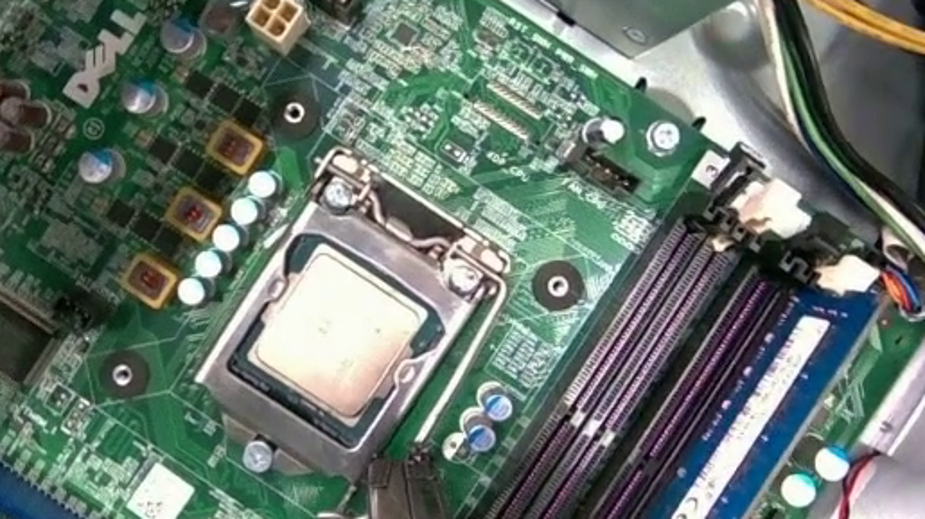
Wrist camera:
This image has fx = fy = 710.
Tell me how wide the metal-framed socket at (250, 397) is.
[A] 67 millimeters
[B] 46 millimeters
[B]
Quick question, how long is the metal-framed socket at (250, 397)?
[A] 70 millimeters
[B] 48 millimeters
[A]
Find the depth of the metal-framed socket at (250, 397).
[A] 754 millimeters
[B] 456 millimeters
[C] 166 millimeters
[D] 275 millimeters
[C]
